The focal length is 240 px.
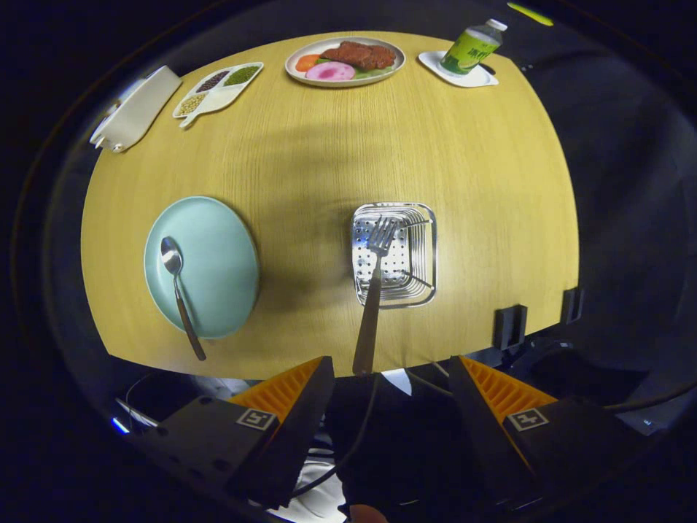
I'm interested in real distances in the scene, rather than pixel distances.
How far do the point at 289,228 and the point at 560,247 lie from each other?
46.4 centimetres

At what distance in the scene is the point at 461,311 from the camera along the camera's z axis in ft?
1.05

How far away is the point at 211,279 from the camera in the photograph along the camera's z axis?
0.30m

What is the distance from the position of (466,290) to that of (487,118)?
34.6 cm

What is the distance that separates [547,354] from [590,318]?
0.38m

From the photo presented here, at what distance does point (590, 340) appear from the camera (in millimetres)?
510

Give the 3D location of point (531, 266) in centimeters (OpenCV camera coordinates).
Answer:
(30.4, 0.7, 31.6)

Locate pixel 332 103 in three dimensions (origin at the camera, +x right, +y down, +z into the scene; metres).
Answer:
(-0.040, -0.272, 0.287)

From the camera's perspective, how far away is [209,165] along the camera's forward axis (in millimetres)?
291

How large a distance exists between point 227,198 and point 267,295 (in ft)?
0.54

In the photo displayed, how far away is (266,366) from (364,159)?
373 millimetres

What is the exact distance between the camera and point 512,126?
0.29m

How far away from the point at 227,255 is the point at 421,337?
305 millimetres

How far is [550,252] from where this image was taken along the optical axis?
31.4cm

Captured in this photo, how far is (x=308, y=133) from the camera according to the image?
11.48 inches

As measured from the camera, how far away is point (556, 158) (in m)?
0.29

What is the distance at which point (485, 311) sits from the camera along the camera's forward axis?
1.058 ft

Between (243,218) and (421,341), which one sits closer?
(243,218)

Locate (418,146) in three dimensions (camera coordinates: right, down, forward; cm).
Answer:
(9.0, -18.9, 29.4)
